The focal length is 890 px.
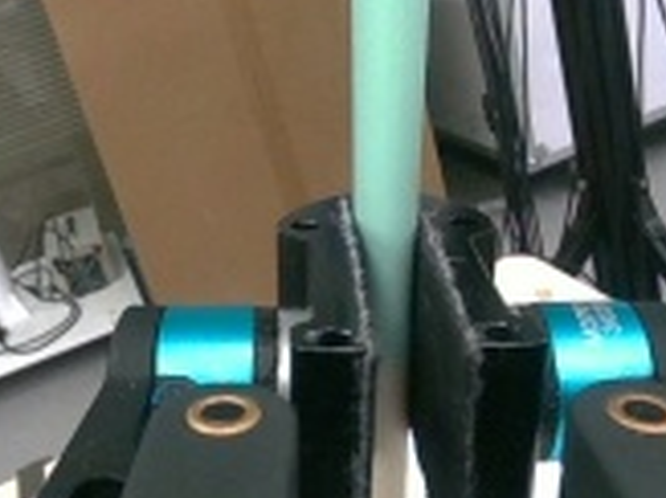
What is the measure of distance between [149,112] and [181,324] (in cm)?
189.5

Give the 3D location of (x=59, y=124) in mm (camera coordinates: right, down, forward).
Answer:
(-802, -365, 2551)

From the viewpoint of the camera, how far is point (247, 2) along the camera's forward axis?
1898 mm

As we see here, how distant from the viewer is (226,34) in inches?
75.19

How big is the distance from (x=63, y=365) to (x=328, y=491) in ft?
7.275

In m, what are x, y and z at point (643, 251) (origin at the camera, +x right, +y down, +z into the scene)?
(0.504, 0.003, 1.477)

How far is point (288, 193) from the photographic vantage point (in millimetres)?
2079

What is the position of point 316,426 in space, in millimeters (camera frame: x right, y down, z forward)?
(-2, 16, 79)

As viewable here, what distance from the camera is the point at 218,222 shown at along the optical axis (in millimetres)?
2051

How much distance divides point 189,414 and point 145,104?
6.265 feet

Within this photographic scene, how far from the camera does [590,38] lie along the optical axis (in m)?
1.371

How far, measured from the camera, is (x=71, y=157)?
2.588 meters

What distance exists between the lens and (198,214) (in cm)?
203.3

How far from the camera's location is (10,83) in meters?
2.470

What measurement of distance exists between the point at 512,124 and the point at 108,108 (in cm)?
91.1

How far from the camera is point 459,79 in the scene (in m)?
2.382
